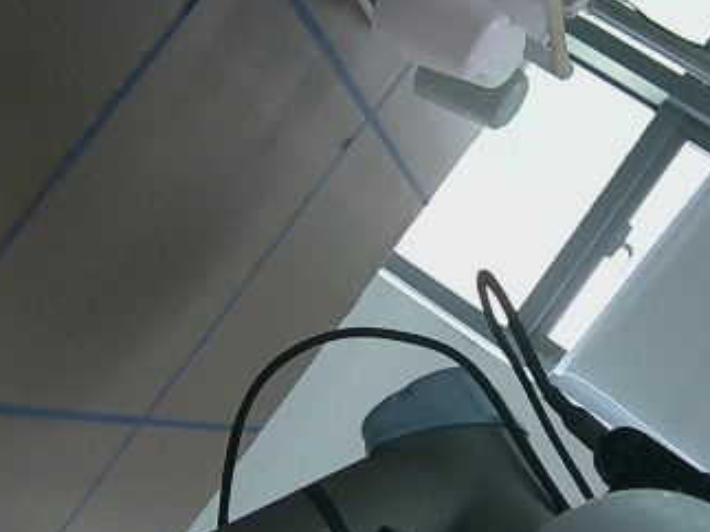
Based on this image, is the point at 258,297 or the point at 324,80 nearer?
the point at 324,80

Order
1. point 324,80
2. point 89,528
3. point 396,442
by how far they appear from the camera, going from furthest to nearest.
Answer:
point 89,528, point 324,80, point 396,442

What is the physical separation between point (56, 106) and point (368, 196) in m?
0.611

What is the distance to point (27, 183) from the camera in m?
0.669

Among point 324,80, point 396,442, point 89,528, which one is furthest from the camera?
point 89,528

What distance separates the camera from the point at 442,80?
86.0cm

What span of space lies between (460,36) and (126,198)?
27.6cm

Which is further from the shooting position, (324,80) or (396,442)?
(324,80)

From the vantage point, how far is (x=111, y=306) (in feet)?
2.823

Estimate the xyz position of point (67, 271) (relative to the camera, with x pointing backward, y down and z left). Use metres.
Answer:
(-0.773, 0.004, 0.211)

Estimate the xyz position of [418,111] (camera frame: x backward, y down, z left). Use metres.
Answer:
(-1.192, -0.182, -0.075)

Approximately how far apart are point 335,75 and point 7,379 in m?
0.388

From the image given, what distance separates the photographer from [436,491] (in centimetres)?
52.4

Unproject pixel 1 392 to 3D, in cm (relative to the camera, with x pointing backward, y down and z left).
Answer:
(-80.1, 9.6, 26.7)

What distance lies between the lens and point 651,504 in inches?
7.24

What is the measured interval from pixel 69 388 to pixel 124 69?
32.3cm

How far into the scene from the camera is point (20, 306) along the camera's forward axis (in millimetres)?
752

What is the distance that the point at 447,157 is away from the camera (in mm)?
1412

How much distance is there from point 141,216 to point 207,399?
423 mm

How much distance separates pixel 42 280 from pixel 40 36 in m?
0.213

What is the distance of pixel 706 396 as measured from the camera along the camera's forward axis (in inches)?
97.47

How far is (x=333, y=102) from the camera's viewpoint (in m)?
0.980
